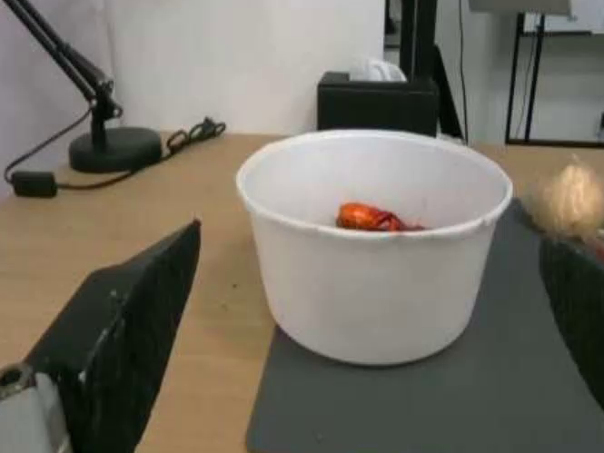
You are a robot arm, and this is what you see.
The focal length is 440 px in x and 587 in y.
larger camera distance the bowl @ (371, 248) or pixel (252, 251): pixel (252, 251)
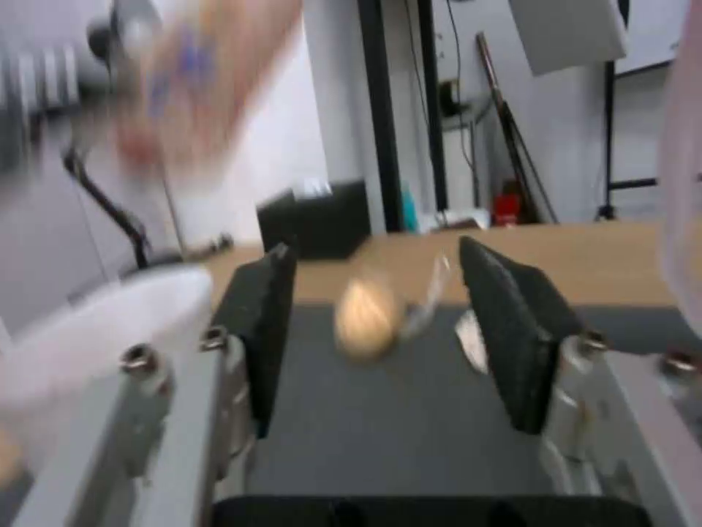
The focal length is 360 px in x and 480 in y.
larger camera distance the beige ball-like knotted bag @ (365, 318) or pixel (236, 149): pixel (236, 149)
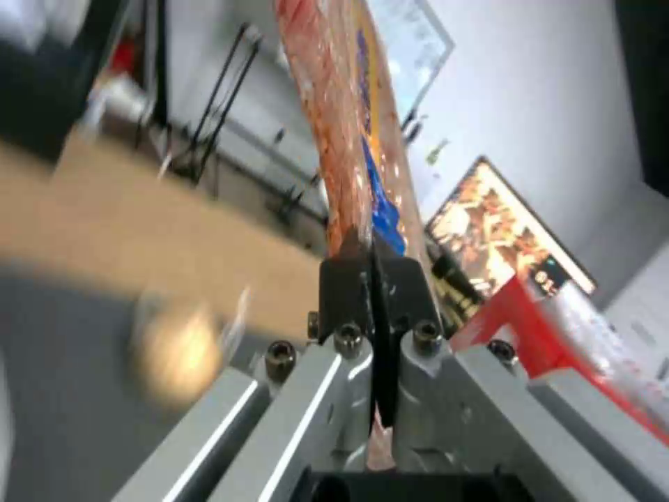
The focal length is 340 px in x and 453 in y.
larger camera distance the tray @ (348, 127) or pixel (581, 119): pixel (581, 119)
